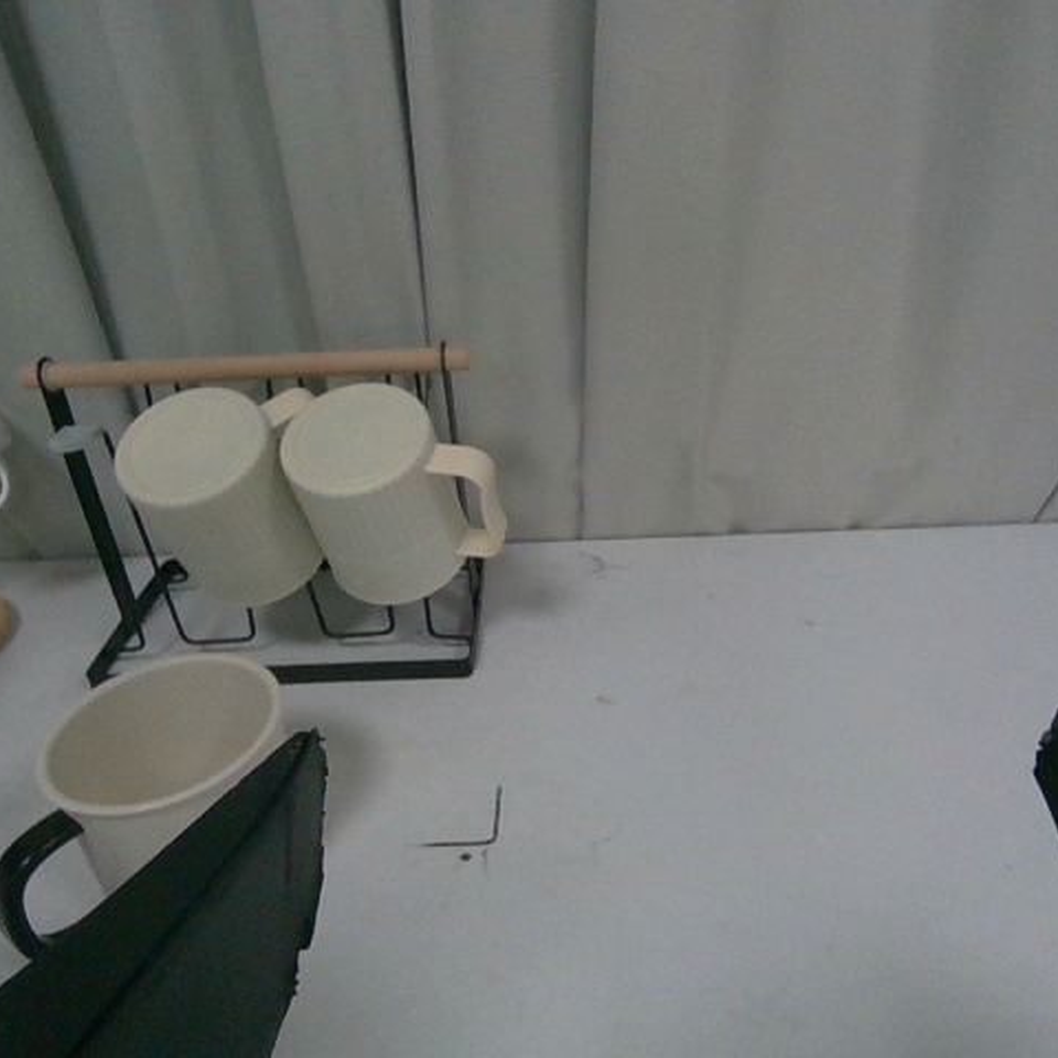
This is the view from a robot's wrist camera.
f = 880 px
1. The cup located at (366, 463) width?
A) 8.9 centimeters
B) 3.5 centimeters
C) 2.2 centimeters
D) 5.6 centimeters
A) 8.9 centimeters
